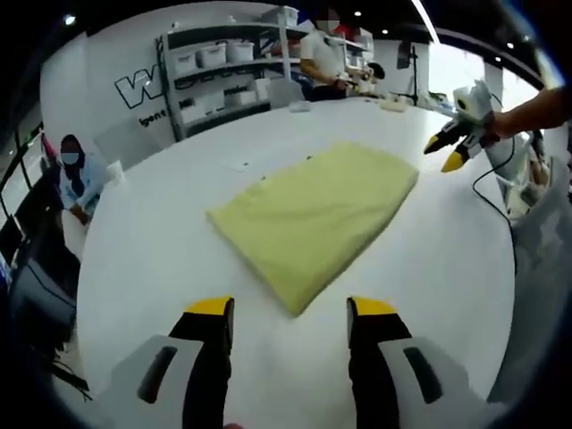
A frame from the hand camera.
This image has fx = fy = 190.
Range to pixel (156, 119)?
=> 1701 millimeters
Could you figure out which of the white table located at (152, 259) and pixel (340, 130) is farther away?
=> pixel (340, 130)
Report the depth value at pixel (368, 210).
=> 238 millimeters
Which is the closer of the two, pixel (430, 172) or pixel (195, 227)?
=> pixel (195, 227)
